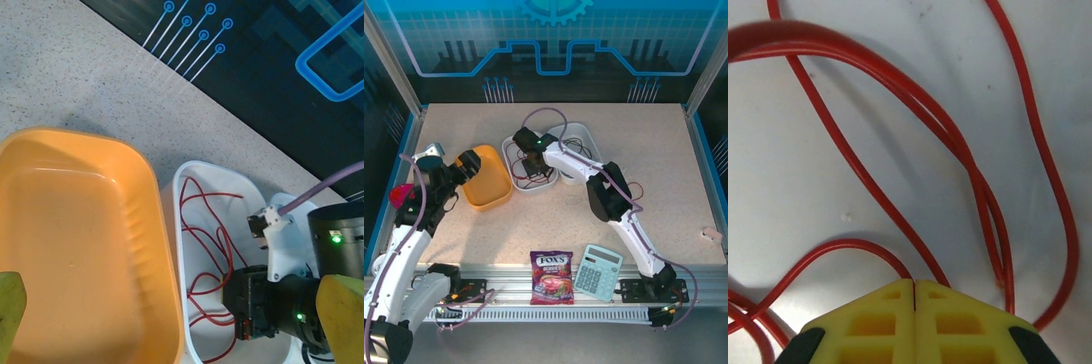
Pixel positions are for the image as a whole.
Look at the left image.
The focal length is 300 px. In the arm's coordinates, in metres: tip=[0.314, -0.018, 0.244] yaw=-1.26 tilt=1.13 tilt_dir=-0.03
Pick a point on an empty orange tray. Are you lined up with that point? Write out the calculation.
Empty orange tray: pixel (75, 243)
Spot straight below the gripper: (22, 332)
Offset right in the picture ≈ 0.032 m
Offset up in the picture ≈ 0.089 m
Picture right, in the arm's axes = (cos(yaw), sin(yaw)) = (cos(-1.26), sin(-1.26)) = (0.306, -0.952)
Picture up, in the arm's axes = (-sin(yaw), cos(yaw)) = (0.952, 0.306)
Move = offset right · picture right + offset up · picture up = 0.032 · (0.306, -0.952) + 0.089 · (0.952, 0.306) = (0.095, -0.003) m
Goal = tip + move = (0.314, -0.018) + (0.095, -0.003) = (0.409, -0.021) m
Length of the move = √(0.095² + (-0.003)²) = 0.095 m
Lined up (within 0.02 m)? 0.095 ≥ 0.02, so no
